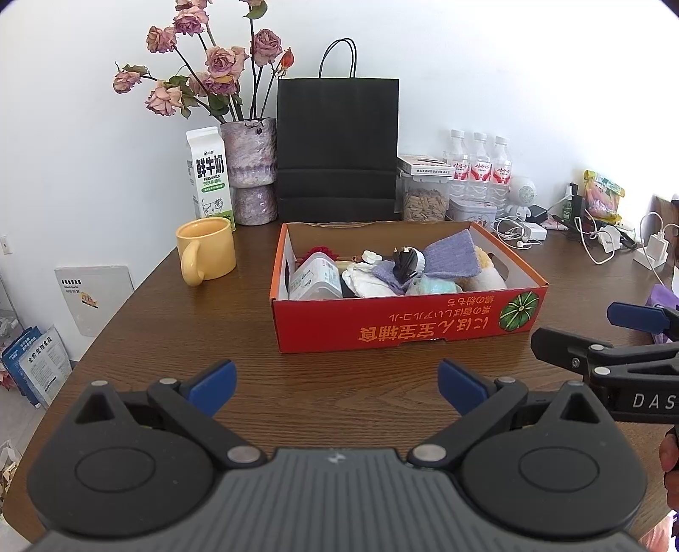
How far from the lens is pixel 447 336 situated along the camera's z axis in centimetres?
34.6

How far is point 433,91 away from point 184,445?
807 millimetres

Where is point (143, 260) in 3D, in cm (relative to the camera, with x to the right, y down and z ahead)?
(-61.0, -7.3, 86.1)

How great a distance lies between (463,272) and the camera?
13.82 inches

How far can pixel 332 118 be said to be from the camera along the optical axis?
58.4cm

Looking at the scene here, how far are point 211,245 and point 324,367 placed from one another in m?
0.27

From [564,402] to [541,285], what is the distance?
0.33 metres

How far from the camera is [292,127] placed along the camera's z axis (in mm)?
593

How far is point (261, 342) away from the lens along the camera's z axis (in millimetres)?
354

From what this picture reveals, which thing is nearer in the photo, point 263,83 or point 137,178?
point 263,83

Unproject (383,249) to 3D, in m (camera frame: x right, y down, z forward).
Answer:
(0.077, -0.058, 0.529)

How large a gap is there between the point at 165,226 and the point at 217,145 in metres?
0.37

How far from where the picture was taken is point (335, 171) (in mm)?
637

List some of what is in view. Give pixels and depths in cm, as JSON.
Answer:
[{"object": "bench", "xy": [178, 340], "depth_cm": 35.3}, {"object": "red box", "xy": [408, 323], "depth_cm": 32.6}]

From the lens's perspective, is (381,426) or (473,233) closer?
(381,426)

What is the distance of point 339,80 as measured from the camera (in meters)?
0.55

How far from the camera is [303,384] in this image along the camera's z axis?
301 mm

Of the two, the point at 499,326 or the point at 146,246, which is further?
the point at 146,246
